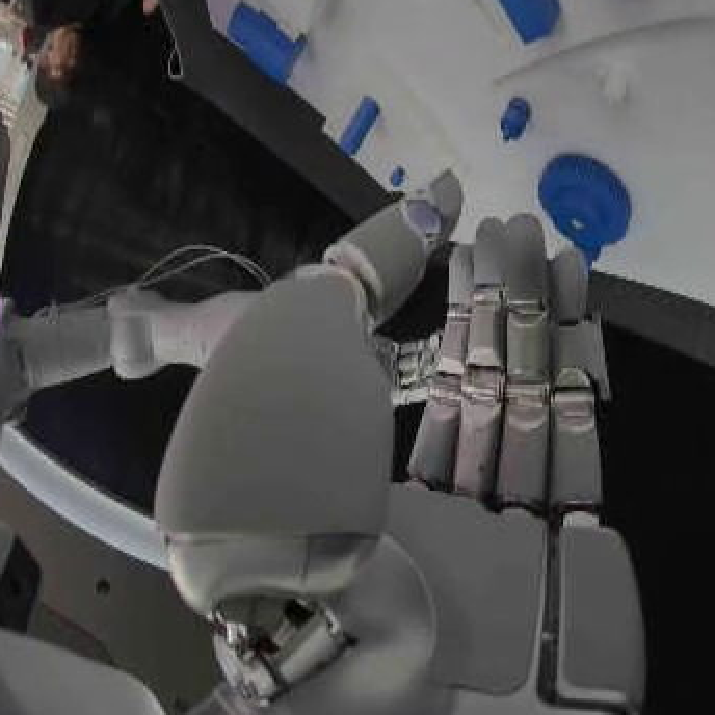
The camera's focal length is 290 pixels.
The photo places point [296, 77] at a depth of 0.228 m.
Taking depth into account, point [485, 107] and point [618, 237] are 0.107 m apart.
The depth at point [391, 84] is 0.155 m.
From point [499, 196] to point [296, 77] it is 0.224 m.
Depth comparison of point [618, 237] and point [373, 142]: the farther is point [373, 142].
In this image, the depth of point [485, 107] is roughly 0.128 m.
